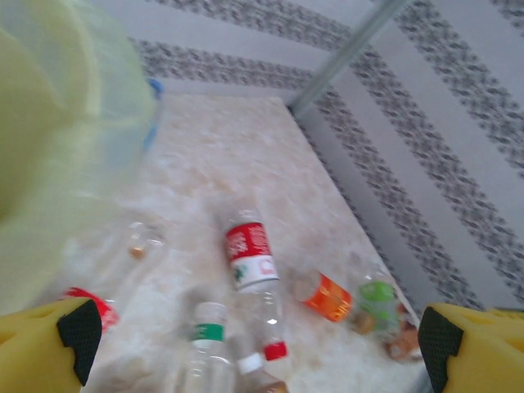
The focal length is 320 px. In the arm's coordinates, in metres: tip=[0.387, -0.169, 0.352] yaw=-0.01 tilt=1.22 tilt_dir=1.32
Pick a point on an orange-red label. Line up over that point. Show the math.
Orange-red label: pixel (332, 300)
Going straight down, the gripper lands: below the picture
Offset right in the picture: about 0.317 m
Offset up in the picture: about 0.171 m
Picture right, in the arm's axes = (cos(yaw), sin(yaw)) = (cos(-0.01), sin(-0.01)) = (1.000, -0.010)
Picture up, in the arm's axes = (-sin(yaw), cos(yaw)) = (0.010, 1.000)
Move = offset right * picture right + offset up * picture up = 0.317 * (1.000, -0.010) + 0.171 * (0.010, 1.000) = (0.319, 0.168) m
New position = tip + move = (0.387, -0.169) + (0.319, 0.168) = (0.706, -0.001) m
Length of the move = sqrt(0.319^2 + 0.168^2) = 0.361 m
Lined up before the move (within 0.02 m)? 0.361 >= 0.02, so no
